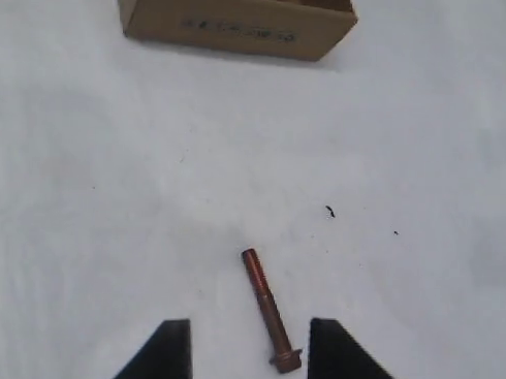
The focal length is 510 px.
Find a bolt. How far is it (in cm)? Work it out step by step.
Position in the image: (270, 311)
Edges: (260, 259), (290, 371)
Size in pixels = √((290 − 260)² + (371 − 259)²) = 116 px
Physical size ≈ 6.5 cm
Depth = focal length × physical size / size in pixels = 510 × 6.5 / 116 = 28.6 cm
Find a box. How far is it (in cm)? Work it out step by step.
Position in the image: (234, 31)
Edges: (123, 28), (350, 28)
Size in pixels = 350 − 123 = 227 px
Physical size ≈ 14.5 cm
Depth = focal length × physical size / size in pixels = 510 × 14.5 / 227 = 32.6 cm
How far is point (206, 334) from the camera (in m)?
0.273
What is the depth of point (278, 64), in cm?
34.9
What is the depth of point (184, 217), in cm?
28.5
